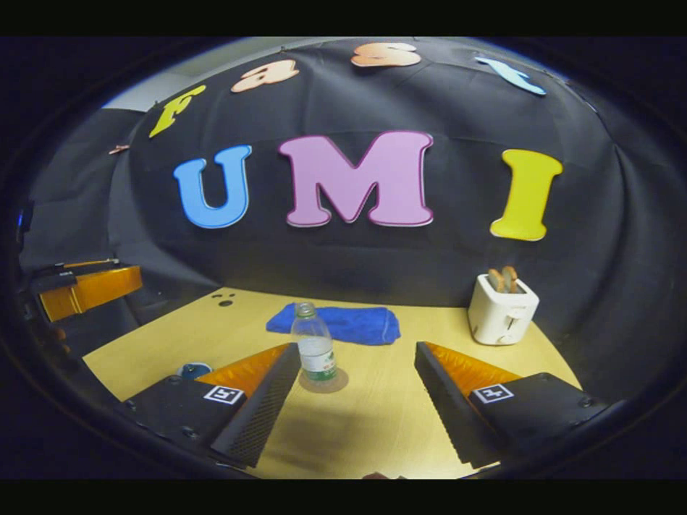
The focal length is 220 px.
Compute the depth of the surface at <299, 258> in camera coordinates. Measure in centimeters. approximately 64.9 cm
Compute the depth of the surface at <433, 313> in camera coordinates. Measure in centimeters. approximately 61.3 cm
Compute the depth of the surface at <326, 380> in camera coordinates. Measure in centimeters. approximately 33.7 cm
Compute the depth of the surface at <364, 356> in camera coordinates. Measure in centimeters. approximately 45.1 cm
